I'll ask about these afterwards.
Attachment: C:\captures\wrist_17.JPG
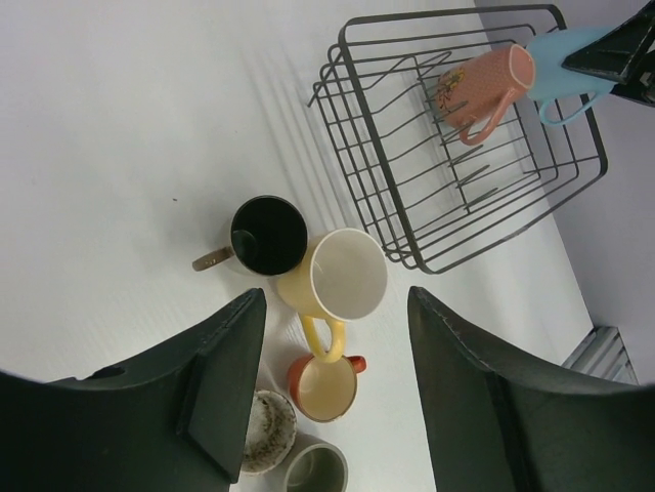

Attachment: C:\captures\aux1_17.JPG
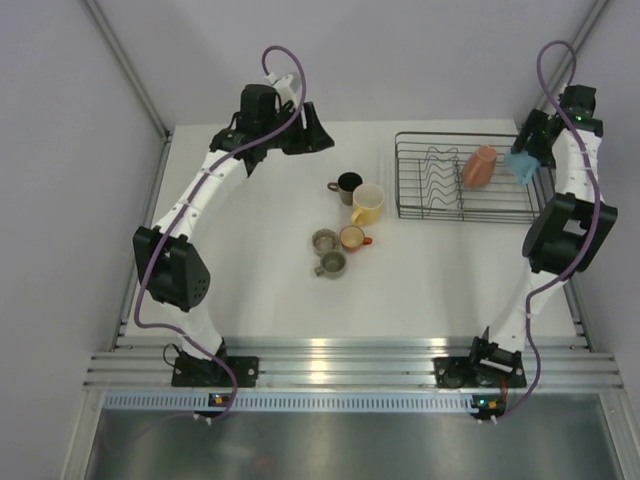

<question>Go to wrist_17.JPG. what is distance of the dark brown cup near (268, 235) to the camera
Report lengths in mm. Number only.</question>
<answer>386</answer>
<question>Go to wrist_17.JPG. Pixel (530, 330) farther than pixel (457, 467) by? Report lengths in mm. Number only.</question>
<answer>532</answer>
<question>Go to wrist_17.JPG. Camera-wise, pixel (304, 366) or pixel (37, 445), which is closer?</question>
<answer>pixel (37, 445)</answer>
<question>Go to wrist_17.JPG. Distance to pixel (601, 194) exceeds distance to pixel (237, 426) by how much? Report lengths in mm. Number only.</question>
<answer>559</answer>
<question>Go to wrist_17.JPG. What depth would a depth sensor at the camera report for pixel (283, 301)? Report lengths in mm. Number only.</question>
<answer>416</answer>
